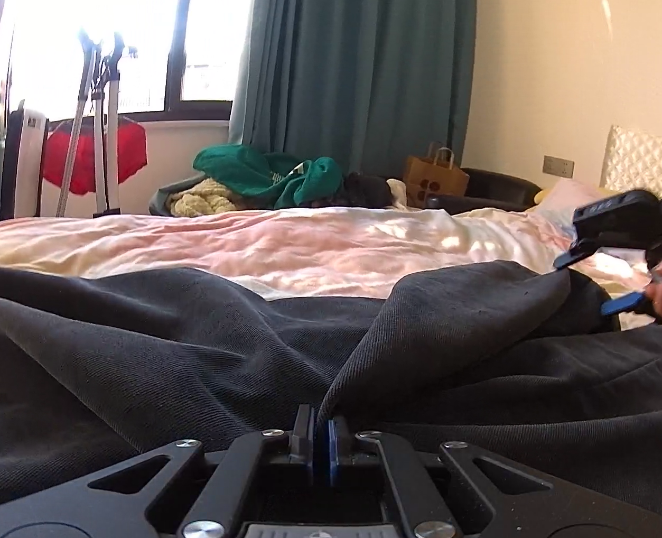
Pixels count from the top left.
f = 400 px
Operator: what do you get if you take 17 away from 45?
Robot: 28
Operator: For the log: distance between the point seen at (100, 151) and pixel (80, 109) in inches?
Robot: 6.0
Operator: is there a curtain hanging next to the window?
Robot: yes, there is
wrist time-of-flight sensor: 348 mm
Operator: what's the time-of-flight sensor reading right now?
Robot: 348 mm
Operator: Compute the depth of the point seen at (100, 151) in camera coordinates. (in inches)
Robot: 39.3
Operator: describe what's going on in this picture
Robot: a gripper is holding a fold of dark cloth lying on a bed, while another gripper-like tool on the right reaches the cloth too, with a window and a curtain in the background.
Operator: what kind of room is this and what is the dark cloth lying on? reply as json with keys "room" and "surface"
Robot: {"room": "bedroom", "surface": "bed"}
